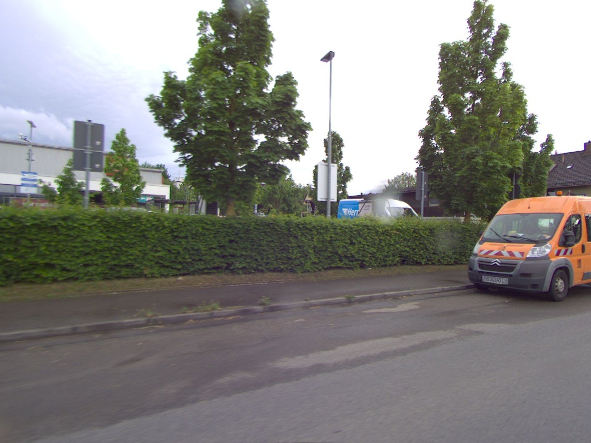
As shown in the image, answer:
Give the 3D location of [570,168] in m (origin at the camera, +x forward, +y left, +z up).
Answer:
(41.02, -31.60, 5.91)

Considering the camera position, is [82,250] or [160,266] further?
[160,266]

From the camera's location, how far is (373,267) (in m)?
11.6

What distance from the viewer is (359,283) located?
29.9ft

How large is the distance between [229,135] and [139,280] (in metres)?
4.25

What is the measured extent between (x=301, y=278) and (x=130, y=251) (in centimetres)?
430

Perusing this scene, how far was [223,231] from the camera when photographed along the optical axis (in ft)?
30.8

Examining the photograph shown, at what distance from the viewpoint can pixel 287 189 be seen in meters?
41.2

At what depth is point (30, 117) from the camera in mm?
21507

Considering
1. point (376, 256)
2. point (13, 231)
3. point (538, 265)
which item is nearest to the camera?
point (13, 231)

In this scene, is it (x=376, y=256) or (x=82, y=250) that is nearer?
(x=82, y=250)

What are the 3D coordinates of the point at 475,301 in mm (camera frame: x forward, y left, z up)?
(7760, -3901, -1664)

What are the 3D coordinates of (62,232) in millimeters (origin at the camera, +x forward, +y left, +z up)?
(7703, 4850, -213)

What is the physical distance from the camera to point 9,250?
7.34 metres

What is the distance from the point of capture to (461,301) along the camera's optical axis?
7676 millimetres

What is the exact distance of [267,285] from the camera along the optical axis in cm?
1011

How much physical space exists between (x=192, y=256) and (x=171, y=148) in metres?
2.77

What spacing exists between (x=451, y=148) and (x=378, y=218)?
14.5 feet

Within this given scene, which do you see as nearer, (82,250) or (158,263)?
(82,250)

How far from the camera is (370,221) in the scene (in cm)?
1154

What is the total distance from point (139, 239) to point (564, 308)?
29.9 ft

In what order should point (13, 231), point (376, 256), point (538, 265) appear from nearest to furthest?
1. point (13, 231)
2. point (538, 265)
3. point (376, 256)

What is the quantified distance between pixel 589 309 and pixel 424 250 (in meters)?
6.09
